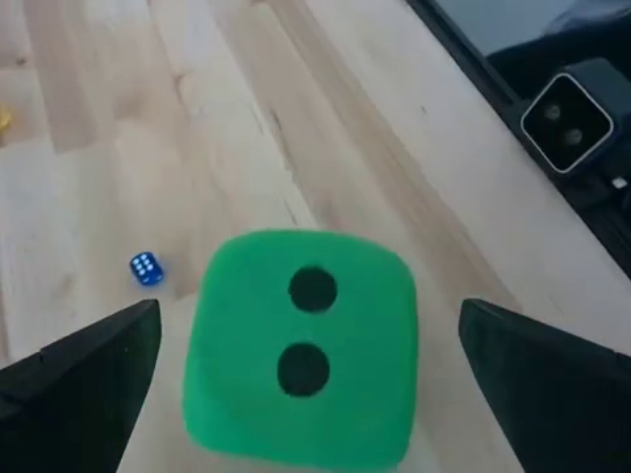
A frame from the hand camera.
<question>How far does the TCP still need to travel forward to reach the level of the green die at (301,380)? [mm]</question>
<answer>About 15 millimetres, forward only.</answer>
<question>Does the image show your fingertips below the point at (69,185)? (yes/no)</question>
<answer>Yes.</answer>
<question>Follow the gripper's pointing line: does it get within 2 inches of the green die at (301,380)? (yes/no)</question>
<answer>Yes.</answer>
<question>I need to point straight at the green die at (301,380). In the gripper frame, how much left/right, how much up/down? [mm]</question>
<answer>It's 2 millimetres to the left and 32 millimetres down.</answer>
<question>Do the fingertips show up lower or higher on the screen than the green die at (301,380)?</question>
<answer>The fingertips are higher in the photo.</answer>
